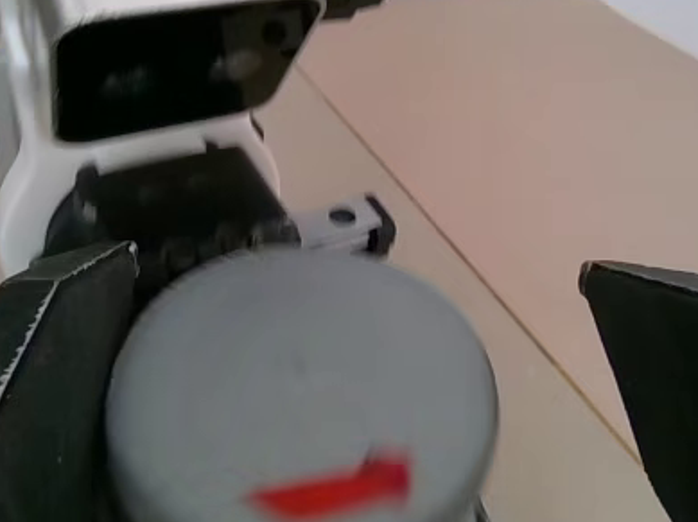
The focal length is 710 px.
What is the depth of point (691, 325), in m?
0.076
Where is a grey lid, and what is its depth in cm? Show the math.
Location: (304, 395)
Endpoints: (113, 375), (491, 452)
Apparent size = sqrt((491 - 113)^2 + (452 - 375)^2) = 386 px
Real size: about 4.6 cm
Distance = focal length * real size / apparent size = 710 * 4.6 / 386 = 8.5 cm
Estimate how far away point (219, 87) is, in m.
0.123
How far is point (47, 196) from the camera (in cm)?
13.8
